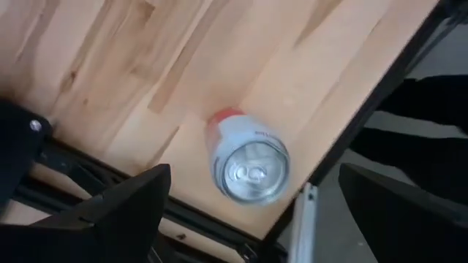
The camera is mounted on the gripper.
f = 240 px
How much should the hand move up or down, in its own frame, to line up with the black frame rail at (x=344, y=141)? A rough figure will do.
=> It's 70 millimeters down.
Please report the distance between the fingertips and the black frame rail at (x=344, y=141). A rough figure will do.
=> Around 270 millimeters, I'd say.
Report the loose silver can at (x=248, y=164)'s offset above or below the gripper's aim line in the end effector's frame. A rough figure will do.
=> Shift 29 millimeters down.
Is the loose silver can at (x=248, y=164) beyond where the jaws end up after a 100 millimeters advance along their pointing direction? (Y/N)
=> N
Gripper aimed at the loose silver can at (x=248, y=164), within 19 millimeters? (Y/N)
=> N
